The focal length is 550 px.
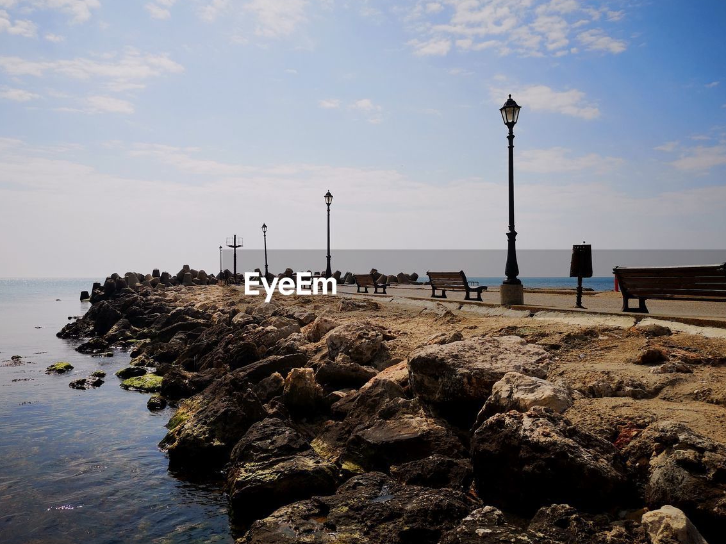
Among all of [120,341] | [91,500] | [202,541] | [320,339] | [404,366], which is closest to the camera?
[202,541]

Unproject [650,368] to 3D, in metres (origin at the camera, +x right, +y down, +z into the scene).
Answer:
(3.11, 1.05, 6.02)

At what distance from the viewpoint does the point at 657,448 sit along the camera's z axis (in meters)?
4.26

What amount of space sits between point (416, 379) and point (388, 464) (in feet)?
4.12

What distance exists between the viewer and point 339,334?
963 centimetres

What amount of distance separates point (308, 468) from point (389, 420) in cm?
117

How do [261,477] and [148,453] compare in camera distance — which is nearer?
[261,477]

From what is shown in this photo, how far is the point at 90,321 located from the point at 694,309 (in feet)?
87.4

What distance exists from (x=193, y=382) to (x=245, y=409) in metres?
4.38

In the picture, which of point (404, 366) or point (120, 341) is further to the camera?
point (120, 341)

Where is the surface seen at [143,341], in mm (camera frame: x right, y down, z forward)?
(-8060, 2560, 19806)

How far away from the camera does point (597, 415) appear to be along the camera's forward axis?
503cm

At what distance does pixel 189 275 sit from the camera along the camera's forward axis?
54.2 m

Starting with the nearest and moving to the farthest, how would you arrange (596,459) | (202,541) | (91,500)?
(596,459) < (202,541) < (91,500)

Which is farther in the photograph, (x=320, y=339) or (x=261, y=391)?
(x=320, y=339)

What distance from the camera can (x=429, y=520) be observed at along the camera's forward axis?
157 inches

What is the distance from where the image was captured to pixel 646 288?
33.3 ft

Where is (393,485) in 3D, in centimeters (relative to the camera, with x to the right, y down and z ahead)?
(26, 184, 468)

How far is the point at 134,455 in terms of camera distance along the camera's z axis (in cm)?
794

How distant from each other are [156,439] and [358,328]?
3.82m

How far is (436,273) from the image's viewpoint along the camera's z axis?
1701 centimetres

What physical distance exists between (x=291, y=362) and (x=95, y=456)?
3.42 meters

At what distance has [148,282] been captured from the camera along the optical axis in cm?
5187
